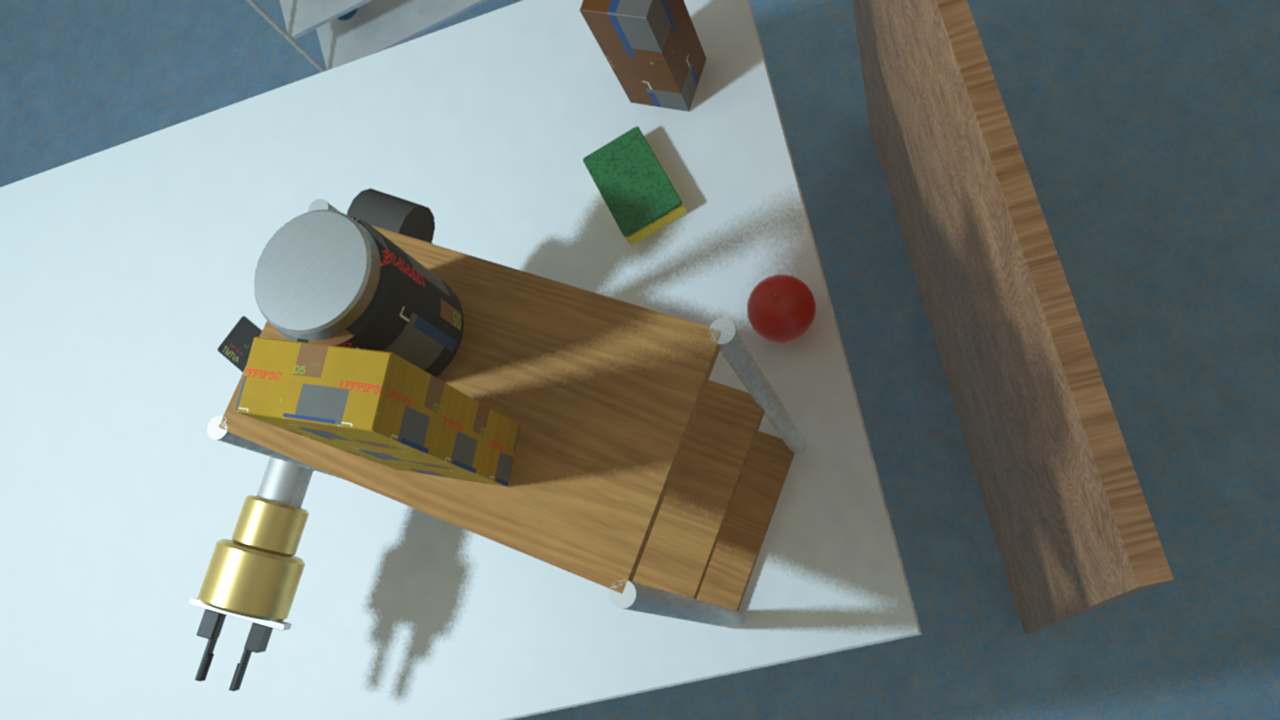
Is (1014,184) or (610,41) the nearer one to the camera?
(1014,184)

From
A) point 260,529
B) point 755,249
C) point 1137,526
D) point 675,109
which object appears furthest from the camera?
point 675,109

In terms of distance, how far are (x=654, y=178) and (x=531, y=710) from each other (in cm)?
58.0

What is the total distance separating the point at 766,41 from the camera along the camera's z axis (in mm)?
1884

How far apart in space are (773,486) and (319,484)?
1.725 ft

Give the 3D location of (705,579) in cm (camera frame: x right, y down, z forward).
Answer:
(6.5, 21.8, 103.1)

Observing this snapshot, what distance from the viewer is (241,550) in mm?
956

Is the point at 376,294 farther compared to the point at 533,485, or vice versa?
the point at 533,485

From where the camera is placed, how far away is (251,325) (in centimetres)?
127.9

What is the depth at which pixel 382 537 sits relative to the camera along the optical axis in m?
1.152

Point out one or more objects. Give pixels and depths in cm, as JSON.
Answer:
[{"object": "jar", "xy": [356, 291], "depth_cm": 62.3}]

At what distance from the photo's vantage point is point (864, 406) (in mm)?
1653

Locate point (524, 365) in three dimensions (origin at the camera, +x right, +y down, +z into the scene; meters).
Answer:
(-0.081, 0.004, 0.727)

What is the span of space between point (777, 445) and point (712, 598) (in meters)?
0.166

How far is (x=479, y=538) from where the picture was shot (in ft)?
3.675

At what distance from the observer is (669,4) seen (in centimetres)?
106.7

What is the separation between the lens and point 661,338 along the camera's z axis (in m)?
0.704

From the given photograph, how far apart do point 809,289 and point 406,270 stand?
1.654ft
